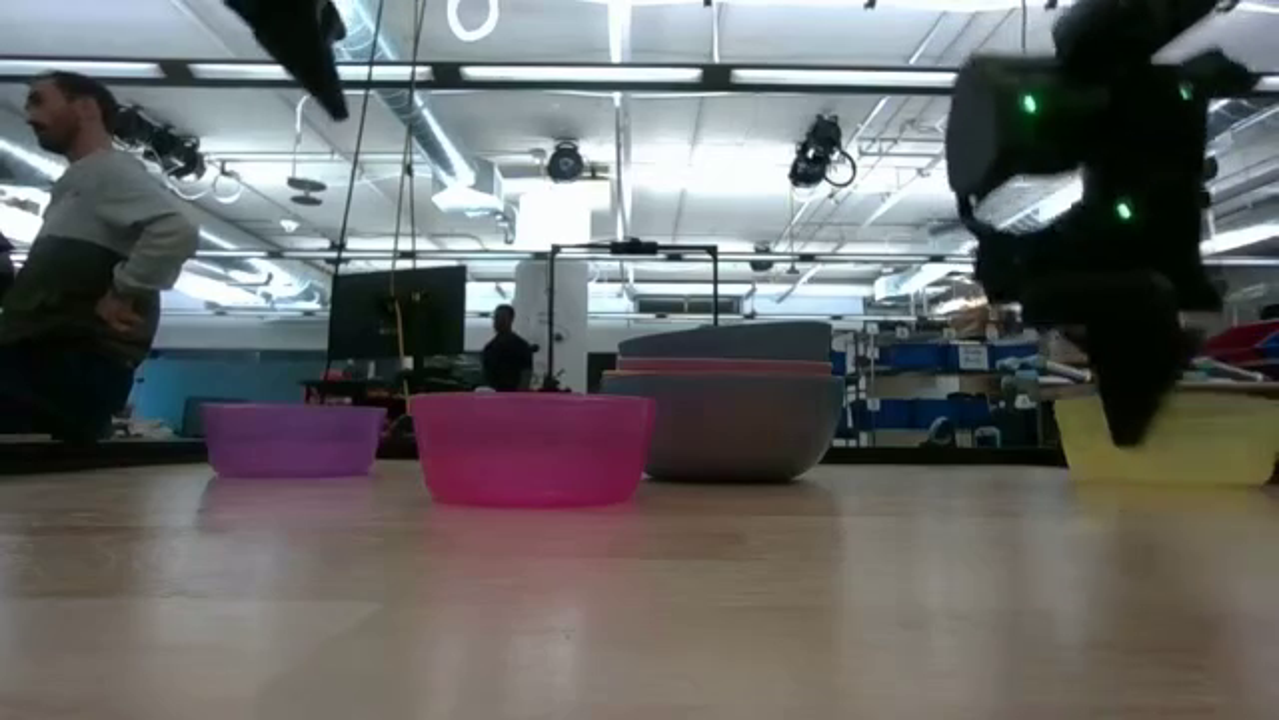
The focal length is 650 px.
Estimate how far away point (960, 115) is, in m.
0.378
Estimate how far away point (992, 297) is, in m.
0.415
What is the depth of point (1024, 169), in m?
0.358
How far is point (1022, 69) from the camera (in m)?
0.362
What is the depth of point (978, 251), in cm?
40.2
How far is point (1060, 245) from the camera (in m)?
0.381
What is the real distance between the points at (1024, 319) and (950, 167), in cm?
10.4
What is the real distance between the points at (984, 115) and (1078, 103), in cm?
4.5
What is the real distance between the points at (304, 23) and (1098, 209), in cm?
48.9
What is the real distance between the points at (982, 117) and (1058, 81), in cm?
4.0
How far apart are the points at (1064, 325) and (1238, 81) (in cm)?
17.7
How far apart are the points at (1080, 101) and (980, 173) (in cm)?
5.6
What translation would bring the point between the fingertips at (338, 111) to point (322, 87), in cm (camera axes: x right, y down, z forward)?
0.0, -0.7, -2.2
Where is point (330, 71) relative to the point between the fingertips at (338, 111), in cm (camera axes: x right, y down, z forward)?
0.6, -1.7, -2.4
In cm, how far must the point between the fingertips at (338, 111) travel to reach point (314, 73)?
3.0
